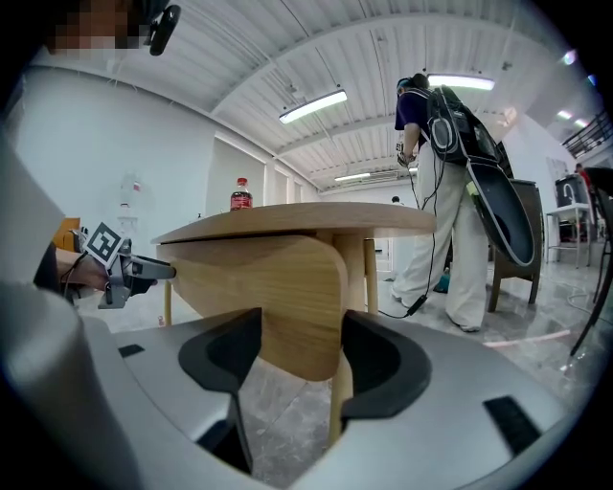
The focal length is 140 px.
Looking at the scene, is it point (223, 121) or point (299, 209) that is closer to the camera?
point (299, 209)

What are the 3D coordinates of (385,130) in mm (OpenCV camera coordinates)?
(1862, -2583, 2590)

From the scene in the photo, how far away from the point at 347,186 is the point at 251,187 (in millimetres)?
3905

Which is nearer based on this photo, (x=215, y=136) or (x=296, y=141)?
(x=215, y=136)

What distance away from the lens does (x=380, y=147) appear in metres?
3.27

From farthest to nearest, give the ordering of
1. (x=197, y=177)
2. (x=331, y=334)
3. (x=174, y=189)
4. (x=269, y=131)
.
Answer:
(x=269, y=131), (x=197, y=177), (x=174, y=189), (x=331, y=334)

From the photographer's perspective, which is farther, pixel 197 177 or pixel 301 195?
pixel 301 195

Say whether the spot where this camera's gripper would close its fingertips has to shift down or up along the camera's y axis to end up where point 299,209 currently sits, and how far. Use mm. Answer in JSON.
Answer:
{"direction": "up", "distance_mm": 71}

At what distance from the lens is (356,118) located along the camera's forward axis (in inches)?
92.03

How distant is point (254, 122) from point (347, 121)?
1952mm

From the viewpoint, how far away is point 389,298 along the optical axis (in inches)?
37.37

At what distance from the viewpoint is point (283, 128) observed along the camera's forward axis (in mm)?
2732

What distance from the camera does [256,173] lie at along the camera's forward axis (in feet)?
10.68

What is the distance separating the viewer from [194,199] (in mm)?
1907

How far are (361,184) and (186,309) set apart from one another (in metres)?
5.94

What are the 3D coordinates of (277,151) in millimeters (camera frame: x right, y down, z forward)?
(-726, -2410, 3442)

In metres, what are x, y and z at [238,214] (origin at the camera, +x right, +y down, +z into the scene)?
(-0.042, -0.017, 0.085)

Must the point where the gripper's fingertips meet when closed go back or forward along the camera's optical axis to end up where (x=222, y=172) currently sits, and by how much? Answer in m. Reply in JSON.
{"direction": "forward", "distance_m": 2.356}

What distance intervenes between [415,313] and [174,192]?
2.94m

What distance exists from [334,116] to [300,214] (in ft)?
11.29

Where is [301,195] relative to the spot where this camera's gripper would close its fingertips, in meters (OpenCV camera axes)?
(-0.118, -1.730, 4.938)

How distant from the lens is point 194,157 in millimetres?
1840

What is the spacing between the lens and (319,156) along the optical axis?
388.9 centimetres

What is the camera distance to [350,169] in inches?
167.31

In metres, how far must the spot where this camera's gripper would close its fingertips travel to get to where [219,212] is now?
2.88

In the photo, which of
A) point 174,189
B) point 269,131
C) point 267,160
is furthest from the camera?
point 267,160

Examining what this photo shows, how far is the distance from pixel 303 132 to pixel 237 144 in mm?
1518
